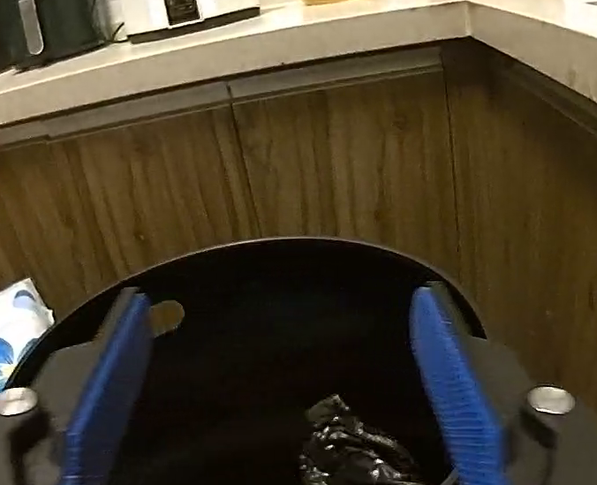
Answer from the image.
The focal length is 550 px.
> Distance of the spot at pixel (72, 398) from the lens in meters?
Roughly 0.085 metres.
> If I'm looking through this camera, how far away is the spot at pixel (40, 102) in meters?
Roughly 0.703 metres.
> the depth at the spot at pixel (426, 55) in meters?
Approximately 0.674 metres.
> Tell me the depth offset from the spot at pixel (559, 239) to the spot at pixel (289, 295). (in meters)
-0.199 metres.
